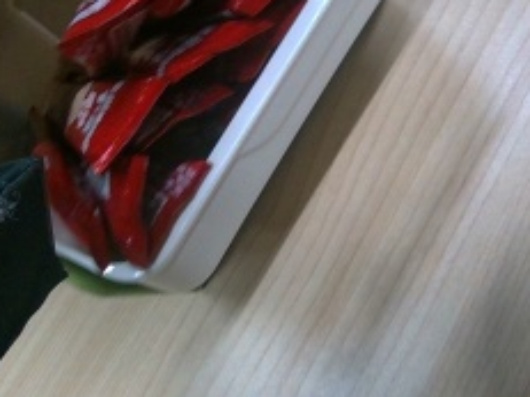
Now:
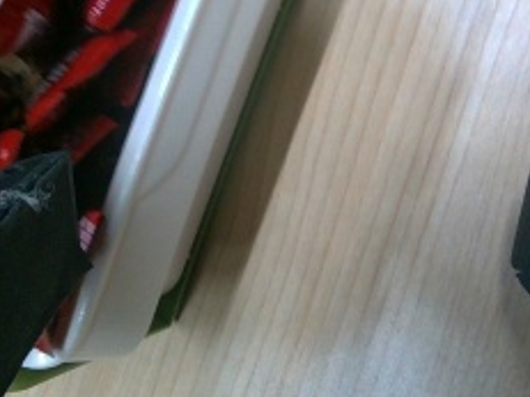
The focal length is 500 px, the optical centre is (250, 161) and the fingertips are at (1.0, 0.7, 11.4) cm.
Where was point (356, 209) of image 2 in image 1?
[392, 214]
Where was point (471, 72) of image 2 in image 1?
[510, 118]
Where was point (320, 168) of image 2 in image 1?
[363, 176]
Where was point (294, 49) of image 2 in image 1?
[355, 72]
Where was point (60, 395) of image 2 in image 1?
[80, 324]
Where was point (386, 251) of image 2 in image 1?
[414, 251]
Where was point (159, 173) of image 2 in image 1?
[259, 139]
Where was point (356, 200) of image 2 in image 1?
[393, 207]
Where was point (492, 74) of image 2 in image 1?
[527, 123]
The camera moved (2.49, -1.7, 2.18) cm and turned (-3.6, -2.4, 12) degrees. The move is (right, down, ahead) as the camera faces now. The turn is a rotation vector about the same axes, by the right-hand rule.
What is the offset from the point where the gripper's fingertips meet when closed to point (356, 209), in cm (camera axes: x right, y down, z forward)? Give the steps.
Match in image 1: (392, 214)
Lens distortion: small
With the camera's turn undone = (392, 214) rotated by (3.6, 2.4, -12) degrees = (419, 150)
Shift in x = 419 − 356 = 63 px
Pixels from centre = 419 − 250 = 169 px
Depth = (focal length × move right − pixels from centre × move ahead) ÷ shift = (500 × 2.49 − 169 × 2.18) ÷ 63 = (1245 − 368.42) ÷ 63 = 876.58 ÷ 63 = 13.9 cm
Right of the camera = (x − centre x) × depth ÷ focal length = (356 − 250) × 13.9 ÷ 500 = 2.9 cm
Down from the camera = (y − centre y) × depth ÷ focal length = (209 − 161) × 13.9 ÷ 500 = 1.3 cm
Offset = (right, down, depth) − fingertips = (2.9, 1.3, 13.9) − (1.0, 0.7, 11.4) = (1.9, 0.6, 2.5) cm
Between the fingers? no
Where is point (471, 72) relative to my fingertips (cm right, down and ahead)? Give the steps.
Match in image 1: (510, 118)
Lens distortion: small
With the camera's turn undone = (510, 118) rotated by (3.6, 2.4, -12) degrees = (522, 28)
Shift in x = 522 − 471 = 51 px
Pixels from centre = 522 − 250 = 272 px
Depth = (focal length × move right − pixels from centre × move ahead) ÷ shift = (500 × 2.49 − 272 × 2.18) ÷ 51 = (1245 − 592.96) ÷ 51 = 652.04 ÷ 51 = 12.8 cm
Right of the camera = (x − centre x) × depth ÷ focal length = (471 − 250) × 12.8 ÷ 500 = 5.7 cm
Down from the camera = (y − centre y) × depth ÷ focal length = (72 − 161) × 12.8 ÷ 500 = -2.3 cm
Offset = (right, down, depth) − fingertips = (5.7, -2.3, 12.8) − (1.0, 0.7, 11.4) = (4.7, -3.0, 1.4) cm
Between the fingers? no
